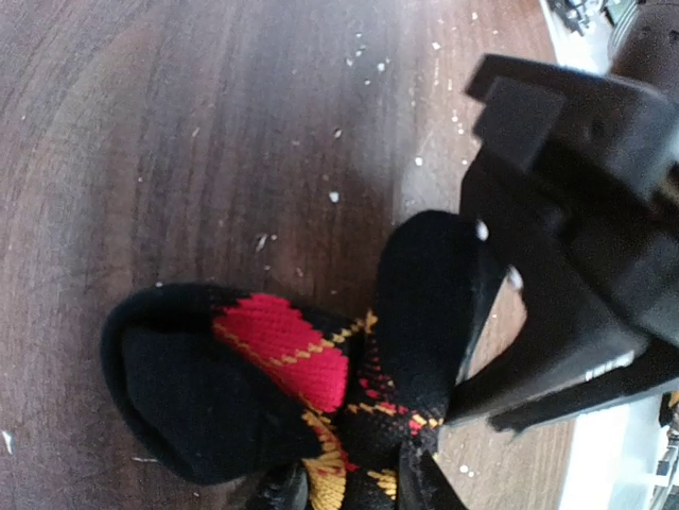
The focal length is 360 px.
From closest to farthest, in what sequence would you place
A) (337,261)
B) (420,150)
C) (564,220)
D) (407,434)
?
(564,220) < (407,434) < (337,261) < (420,150)

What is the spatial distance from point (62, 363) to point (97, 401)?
0.01m

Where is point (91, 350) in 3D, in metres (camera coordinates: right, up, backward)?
(-0.062, -0.020, -0.069)

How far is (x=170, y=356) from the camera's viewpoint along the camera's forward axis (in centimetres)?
7.3

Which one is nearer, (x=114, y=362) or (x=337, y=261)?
(x=114, y=362)

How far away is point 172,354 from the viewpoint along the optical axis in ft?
0.24

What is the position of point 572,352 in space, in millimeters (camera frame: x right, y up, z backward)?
(40, -16, -55)

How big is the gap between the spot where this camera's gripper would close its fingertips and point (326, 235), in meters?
0.06

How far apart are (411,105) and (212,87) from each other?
0.254ft

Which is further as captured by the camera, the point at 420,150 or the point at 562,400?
the point at 420,150

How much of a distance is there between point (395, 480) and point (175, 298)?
70mm

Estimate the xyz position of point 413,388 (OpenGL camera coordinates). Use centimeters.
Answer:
(1.6, -3.0, -8.5)

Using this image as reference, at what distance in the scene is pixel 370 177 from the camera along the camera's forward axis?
0.385ft

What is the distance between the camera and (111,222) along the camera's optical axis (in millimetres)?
75

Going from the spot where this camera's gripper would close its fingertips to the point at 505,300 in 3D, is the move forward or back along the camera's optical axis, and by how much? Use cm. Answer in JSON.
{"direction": "forward", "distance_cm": 5.9}

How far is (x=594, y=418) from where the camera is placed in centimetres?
21.3

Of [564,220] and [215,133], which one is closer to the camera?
[564,220]

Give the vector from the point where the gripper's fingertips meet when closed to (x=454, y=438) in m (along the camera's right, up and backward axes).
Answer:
(0.042, -0.016, -0.036)

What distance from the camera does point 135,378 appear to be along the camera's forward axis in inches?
2.75

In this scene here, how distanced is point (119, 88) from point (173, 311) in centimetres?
6.3

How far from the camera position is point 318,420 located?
0.08 m

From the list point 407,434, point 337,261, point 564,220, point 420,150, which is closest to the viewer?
point 564,220

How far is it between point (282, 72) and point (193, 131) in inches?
1.44

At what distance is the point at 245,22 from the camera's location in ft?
0.32

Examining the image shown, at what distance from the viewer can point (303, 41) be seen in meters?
0.11

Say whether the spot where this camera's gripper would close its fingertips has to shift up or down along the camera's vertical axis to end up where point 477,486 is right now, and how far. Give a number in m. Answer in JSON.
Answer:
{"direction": "down", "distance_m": 0.048}

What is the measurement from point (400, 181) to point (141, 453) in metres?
0.12
